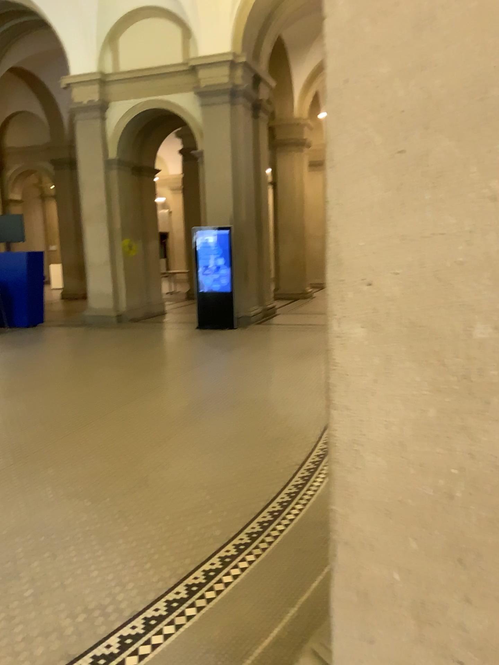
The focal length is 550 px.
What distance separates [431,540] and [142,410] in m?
3.90

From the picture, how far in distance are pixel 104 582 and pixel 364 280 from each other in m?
1.90

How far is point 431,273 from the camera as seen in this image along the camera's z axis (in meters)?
1.00

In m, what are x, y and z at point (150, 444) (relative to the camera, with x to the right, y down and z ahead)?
(-0.72, 0.82, 4.00)

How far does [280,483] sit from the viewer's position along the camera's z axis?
3.29 meters

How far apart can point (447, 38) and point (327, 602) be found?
197 cm

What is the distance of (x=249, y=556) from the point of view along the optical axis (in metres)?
2.51

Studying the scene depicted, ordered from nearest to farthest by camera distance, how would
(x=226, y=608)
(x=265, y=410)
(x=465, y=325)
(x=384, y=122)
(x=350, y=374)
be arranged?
(x=465, y=325) < (x=384, y=122) < (x=350, y=374) < (x=226, y=608) < (x=265, y=410)

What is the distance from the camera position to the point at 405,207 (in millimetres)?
1021

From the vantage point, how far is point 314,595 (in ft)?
7.29

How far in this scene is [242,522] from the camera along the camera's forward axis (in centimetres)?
283

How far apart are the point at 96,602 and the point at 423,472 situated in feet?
5.58

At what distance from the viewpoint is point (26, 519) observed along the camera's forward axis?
2918mm

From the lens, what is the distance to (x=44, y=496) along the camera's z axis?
319 cm

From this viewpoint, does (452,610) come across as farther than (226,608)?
No

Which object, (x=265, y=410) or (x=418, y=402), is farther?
(x=265, y=410)

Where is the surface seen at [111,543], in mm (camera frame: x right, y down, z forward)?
(-668, 1023, 2658)

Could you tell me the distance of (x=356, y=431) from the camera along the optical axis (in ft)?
3.85

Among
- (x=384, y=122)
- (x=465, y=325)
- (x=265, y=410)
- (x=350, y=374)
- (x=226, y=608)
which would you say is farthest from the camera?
(x=265, y=410)

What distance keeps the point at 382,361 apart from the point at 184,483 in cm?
247

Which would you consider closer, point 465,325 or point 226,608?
point 465,325

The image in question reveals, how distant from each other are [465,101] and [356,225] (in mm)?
295

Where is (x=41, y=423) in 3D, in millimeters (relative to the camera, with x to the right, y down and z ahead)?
(-1690, 752, 4465)
